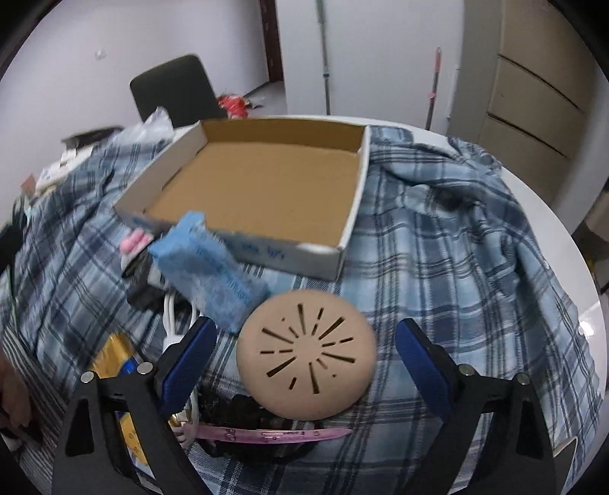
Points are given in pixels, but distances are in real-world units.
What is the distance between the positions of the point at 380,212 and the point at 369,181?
0.048m

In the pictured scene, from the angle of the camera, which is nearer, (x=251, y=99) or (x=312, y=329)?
(x=312, y=329)

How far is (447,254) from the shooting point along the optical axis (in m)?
0.170

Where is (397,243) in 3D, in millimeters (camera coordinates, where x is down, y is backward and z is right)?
(-8, -173, 74)

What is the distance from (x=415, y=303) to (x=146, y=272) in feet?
0.613

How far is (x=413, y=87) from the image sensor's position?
0.893 meters

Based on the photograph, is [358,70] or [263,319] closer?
[263,319]

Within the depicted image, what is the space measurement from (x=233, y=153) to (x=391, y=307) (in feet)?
0.873

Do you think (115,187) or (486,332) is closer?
(486,332)

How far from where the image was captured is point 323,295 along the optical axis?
0.470 feet

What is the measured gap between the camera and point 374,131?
12.16 inches

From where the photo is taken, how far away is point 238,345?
125 mm

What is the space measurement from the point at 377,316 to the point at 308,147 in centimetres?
22.2

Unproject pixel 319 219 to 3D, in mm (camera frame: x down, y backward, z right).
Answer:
(-30, -203, 14)

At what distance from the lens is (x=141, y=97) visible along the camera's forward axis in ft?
2.177

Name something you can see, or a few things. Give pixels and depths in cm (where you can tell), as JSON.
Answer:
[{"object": "round white table", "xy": [586, 304]}, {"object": "white cable", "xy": [169, 308]}, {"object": "box", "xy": [266, 248], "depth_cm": 15.4}, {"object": "pink strip", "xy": [274, 434], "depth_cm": 8.8}, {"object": "blue sponge", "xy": [207, 270], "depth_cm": 12.7}, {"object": "blue plaid shirt", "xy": [457, 267], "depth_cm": 16.3}]

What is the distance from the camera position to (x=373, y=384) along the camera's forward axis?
12.2 centimetres

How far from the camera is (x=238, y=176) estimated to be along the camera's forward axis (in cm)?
24.9
